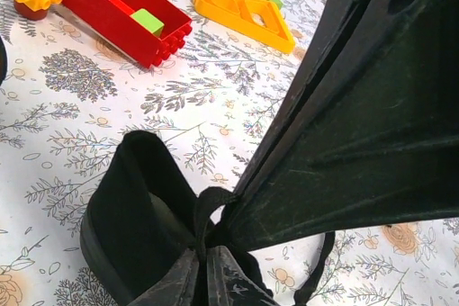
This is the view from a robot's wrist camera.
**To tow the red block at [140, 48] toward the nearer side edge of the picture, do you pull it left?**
Yes.

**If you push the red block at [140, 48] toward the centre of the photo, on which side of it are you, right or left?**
Left.

